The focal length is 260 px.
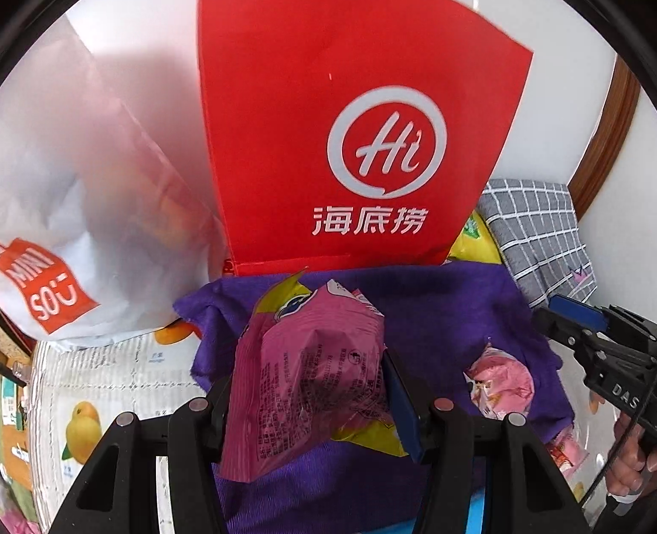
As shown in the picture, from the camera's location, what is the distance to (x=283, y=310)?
106mm

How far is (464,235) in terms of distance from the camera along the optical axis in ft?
0.938

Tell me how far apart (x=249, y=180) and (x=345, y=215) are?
7.6cm

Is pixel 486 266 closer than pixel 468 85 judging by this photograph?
No

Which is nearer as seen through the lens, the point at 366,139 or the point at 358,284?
the point at 366,139

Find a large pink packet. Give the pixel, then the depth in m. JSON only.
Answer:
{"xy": [312, 374], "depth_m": 0.087}

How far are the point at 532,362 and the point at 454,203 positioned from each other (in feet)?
0.635

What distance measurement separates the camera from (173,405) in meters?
0.164

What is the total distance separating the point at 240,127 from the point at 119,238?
99mm

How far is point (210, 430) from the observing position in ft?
0.211

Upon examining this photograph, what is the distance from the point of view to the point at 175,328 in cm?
21.3

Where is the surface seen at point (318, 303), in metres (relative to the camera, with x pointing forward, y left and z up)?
(0.105, 0.004, -0.015)

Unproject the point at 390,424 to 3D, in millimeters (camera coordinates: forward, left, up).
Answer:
(103, -29, -72)

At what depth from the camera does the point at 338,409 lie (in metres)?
0.094

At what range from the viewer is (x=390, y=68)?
0.373 ft

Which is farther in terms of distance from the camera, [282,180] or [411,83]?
[282,180]

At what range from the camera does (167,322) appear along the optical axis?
0.203m

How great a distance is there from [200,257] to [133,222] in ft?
0.266
